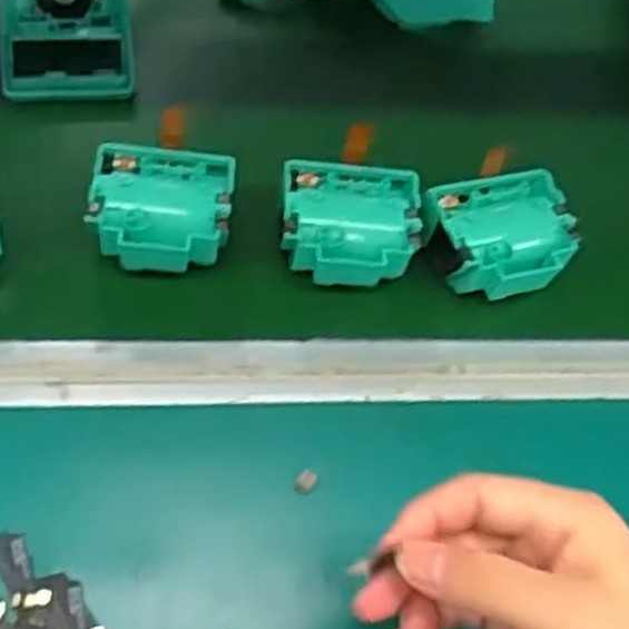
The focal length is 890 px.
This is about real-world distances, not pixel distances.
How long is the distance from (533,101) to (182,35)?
0.245m

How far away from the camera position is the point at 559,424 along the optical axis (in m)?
0.481

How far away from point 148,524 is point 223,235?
6.04 inches

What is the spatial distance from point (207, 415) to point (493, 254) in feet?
0.583

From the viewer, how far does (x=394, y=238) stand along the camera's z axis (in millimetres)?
481

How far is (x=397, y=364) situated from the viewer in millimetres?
476

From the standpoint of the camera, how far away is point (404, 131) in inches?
24.59

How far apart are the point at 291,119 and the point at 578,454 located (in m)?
0.303

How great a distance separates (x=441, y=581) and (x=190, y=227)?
9.30 inches

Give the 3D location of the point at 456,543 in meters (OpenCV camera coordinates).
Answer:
(0.054, 0.087, 0.343)

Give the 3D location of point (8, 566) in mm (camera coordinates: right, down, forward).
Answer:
(-135, 111, 386)

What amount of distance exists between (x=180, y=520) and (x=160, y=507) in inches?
0.45

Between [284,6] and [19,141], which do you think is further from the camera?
[284,6]

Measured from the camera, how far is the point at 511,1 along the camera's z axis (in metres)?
0.693

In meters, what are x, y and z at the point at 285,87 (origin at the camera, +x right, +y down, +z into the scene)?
(-0.021, -0.161, 0.633)

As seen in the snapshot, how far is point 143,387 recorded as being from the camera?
0.444m

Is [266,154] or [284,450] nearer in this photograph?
[284,450]

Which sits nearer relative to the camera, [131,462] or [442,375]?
[131,462]

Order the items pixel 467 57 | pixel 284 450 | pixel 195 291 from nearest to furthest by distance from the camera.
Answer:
pixel 284 450
pixel 195 291
pixel 467 57

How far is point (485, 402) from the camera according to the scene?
1.562 feet

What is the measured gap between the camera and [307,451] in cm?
43.8

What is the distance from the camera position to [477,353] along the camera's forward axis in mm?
493

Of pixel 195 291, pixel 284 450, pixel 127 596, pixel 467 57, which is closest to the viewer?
pixel 127 596
